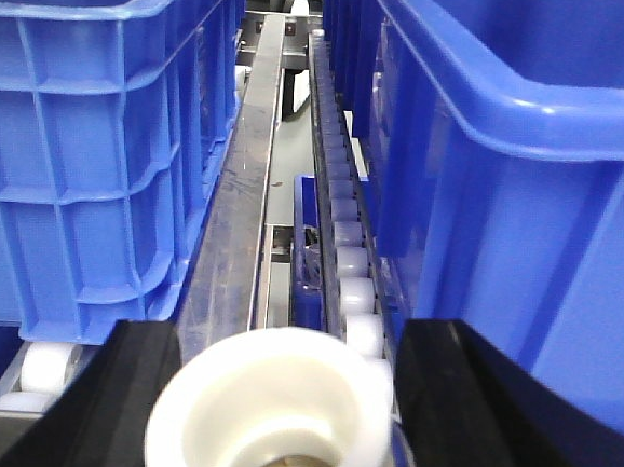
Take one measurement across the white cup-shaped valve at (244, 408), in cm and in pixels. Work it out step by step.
Physical span ≈ 3.6 cm
Opposite edges: (154, 408), (389, 408)
Span in pixels = 389 - 154 = 235 px
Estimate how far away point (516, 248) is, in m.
0.198
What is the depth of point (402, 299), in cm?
30.8
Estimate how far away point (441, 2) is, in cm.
55.2
